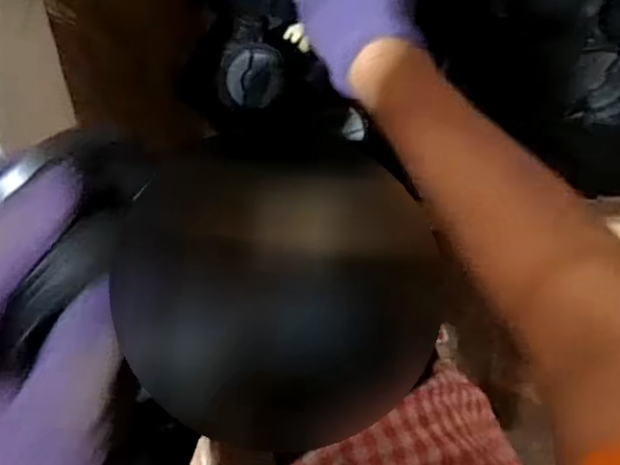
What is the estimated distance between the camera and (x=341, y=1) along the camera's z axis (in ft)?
1.184

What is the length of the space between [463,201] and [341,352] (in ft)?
1.637

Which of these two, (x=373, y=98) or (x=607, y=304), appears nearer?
(x=607, y=304)

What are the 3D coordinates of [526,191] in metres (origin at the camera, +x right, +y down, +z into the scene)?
(0.105, -0.021, 0.320)

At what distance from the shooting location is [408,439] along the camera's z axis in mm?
399

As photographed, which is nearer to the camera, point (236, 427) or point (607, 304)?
point (607, 304)

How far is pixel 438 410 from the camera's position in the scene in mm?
428

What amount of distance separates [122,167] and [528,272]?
20.2cm

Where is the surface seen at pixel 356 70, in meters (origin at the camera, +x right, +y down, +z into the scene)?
(0.026, -0.095, 0.362)

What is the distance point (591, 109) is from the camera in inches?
25.74

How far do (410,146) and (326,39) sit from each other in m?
0.083

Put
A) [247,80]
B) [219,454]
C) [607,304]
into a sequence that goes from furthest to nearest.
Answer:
[219,454]
[247,80]
[607,304]

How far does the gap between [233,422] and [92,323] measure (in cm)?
63.9

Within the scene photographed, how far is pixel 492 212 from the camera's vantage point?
328 millimetres

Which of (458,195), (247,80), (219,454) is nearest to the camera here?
(458,195)

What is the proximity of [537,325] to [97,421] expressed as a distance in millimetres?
206

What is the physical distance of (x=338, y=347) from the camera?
809 mm

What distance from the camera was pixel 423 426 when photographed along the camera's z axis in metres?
0.410

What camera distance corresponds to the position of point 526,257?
31.5 cm

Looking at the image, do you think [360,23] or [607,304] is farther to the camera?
[360,23]

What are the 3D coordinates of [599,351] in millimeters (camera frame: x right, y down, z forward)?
(122, 50, 290)

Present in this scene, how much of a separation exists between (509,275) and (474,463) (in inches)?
6.14

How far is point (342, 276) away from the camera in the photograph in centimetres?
79.8
